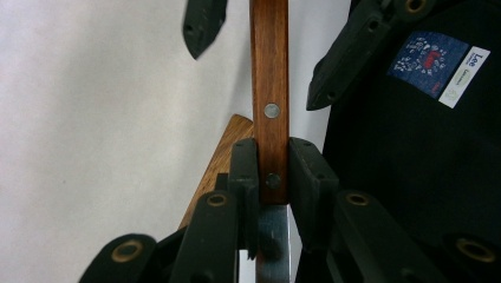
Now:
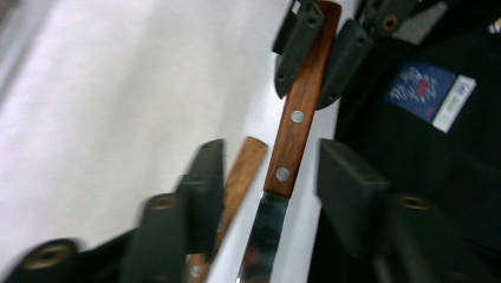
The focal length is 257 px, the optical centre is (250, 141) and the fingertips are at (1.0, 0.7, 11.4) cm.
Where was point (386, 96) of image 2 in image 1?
[389, 69]
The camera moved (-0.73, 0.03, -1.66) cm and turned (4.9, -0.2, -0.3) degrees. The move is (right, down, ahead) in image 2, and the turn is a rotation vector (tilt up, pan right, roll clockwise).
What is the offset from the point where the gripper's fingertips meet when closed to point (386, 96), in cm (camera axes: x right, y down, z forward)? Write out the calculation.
In image 1: (389, 69)
Lens distortion: small
Corrected for the turn = (389, 69) rotated by (-4.9, 0.2, 0.3) degrees = (388, 93)
Disparity in y = 93 - 96 = -3 px, too small to triangulate
Depth by eye ≈ 22.4 cm
Right of the camera ≈ 12.0 cm
Down from the camera ≈ -4.0 cm
Offset = (right, down, depth) - fingertips = (12.0, -4.0, 22.4) - (1.0, 0.7, 11.4) = (11.0, -4.7, 11.0) cm
Would closing now pinch that exact spot? no
